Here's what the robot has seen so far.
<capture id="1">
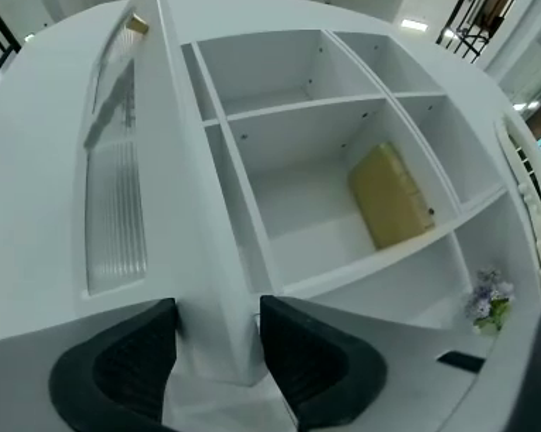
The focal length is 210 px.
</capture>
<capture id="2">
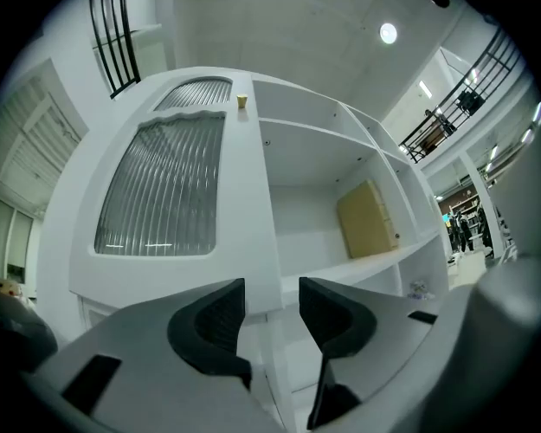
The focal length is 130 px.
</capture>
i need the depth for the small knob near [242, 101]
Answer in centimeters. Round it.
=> Roughly 19 centimetres.
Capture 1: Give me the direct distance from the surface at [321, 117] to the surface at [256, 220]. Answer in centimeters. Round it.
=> Roughly 30 centimetres.
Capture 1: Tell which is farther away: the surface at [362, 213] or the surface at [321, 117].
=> The surface at [362, 213].
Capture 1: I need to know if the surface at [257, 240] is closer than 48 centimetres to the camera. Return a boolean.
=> True
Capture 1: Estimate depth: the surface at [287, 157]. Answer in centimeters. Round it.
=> Roughly 58 centimetres.
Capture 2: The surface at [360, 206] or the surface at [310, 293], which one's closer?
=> The surface at [310, 293].
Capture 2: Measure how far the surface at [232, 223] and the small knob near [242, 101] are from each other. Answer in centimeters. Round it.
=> Roughly 23 centimetres.
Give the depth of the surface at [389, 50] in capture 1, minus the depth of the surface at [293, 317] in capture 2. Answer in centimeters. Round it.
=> 30 centimetres.
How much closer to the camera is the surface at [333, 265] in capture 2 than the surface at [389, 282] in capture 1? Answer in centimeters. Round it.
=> 18 centimetres.
